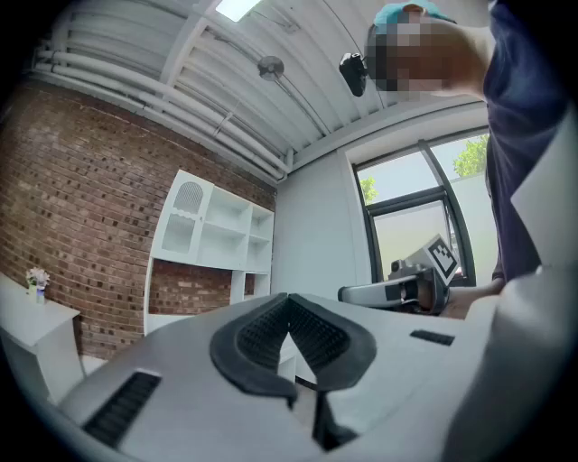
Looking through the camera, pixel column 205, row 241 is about 111.1 centimetres away.
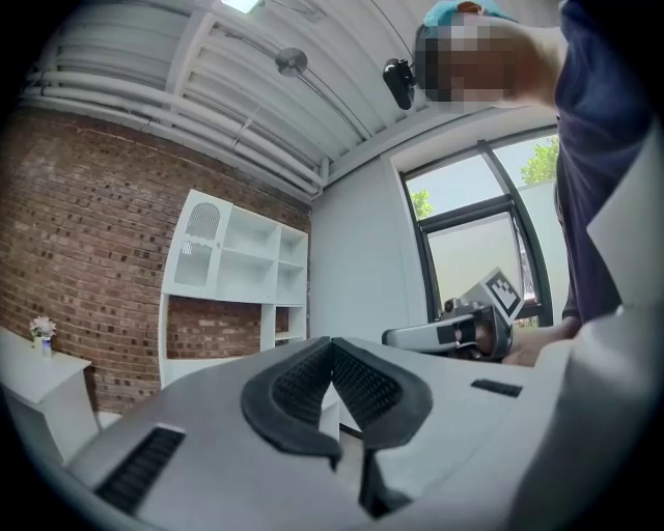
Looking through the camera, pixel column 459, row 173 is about 117.0 centimetres away.
